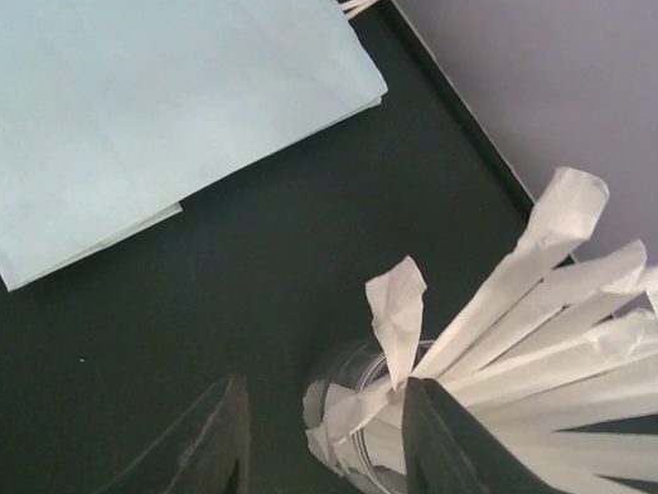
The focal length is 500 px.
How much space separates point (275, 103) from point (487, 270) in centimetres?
18.2

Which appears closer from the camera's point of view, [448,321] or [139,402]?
[139,402]

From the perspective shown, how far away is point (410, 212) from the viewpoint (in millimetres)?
341

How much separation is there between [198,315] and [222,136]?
0.113 meters

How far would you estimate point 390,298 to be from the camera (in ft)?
0.345

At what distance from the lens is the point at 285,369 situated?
0.303 metres

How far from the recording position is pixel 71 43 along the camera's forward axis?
0.985 feet

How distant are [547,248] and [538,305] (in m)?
0.019

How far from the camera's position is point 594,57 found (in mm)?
305

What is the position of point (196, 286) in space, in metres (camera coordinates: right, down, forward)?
(-0.083, 0.025, 0.305)

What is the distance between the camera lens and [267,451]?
0.291 meters

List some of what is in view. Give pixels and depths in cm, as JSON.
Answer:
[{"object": "flat light-blue paper bag", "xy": [141, 92], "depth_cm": 30.3}]

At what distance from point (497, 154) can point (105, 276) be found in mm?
290

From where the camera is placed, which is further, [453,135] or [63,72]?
[453,135]

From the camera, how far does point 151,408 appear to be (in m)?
0.285

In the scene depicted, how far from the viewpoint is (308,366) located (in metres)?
0.306

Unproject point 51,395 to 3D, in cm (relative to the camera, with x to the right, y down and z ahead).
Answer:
(-15.9, 8.5, 27.7)

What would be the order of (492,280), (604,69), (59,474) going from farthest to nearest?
(604,69) > (59,474) > (492,280)
